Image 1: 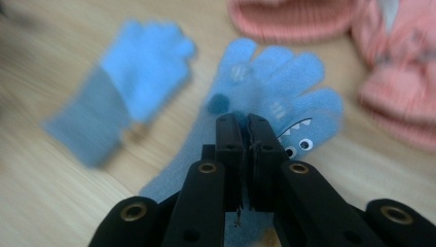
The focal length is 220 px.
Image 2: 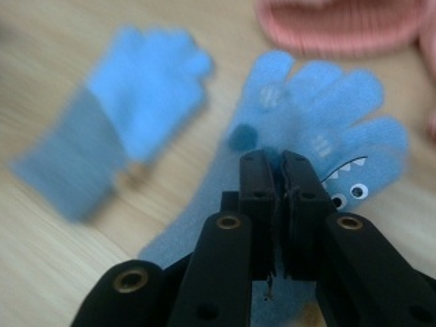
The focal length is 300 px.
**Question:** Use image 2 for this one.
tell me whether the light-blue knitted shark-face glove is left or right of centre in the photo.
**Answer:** left

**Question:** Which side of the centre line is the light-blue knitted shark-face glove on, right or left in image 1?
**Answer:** left

